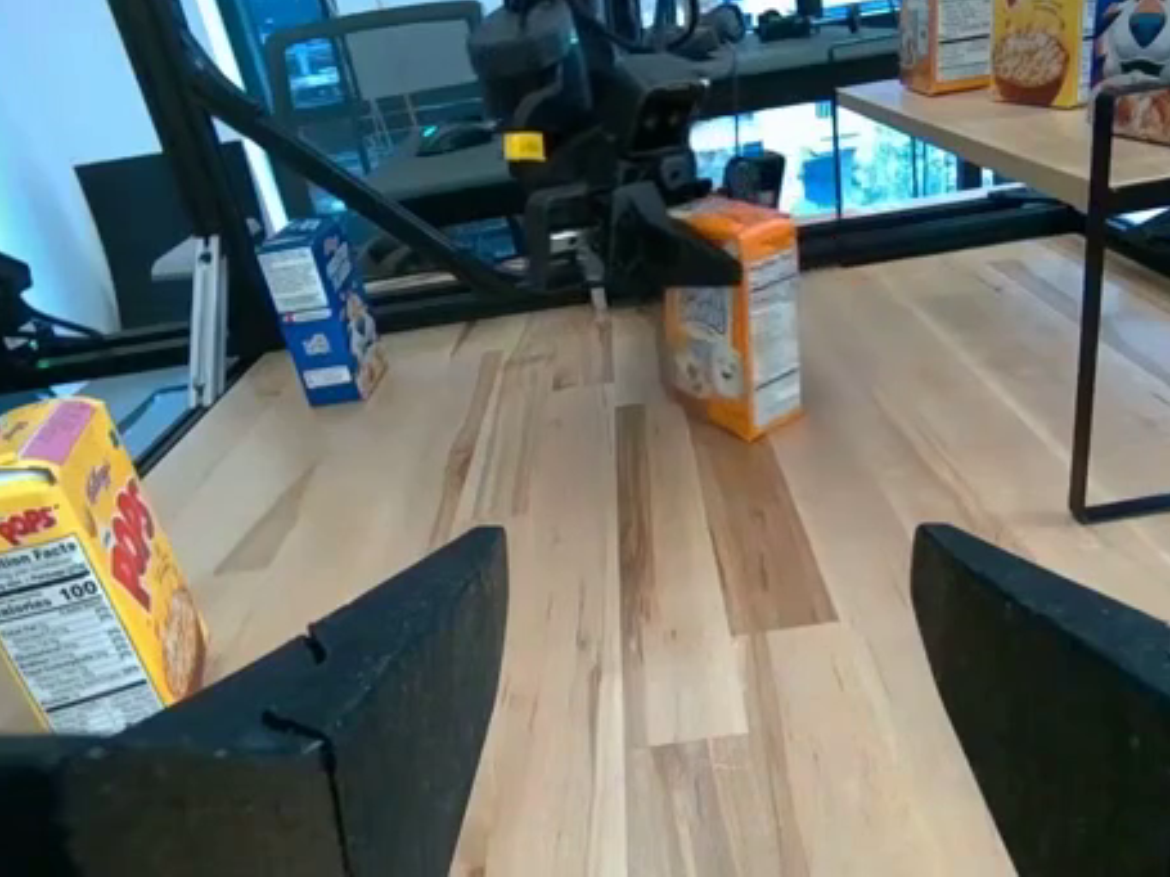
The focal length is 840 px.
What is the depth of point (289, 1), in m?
3.070
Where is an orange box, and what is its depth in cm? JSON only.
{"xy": [924, 63], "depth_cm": 56.5}
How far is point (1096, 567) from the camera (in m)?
0.340
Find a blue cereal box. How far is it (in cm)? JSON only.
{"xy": [312, 281], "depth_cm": 57.0}
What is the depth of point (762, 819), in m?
0.260
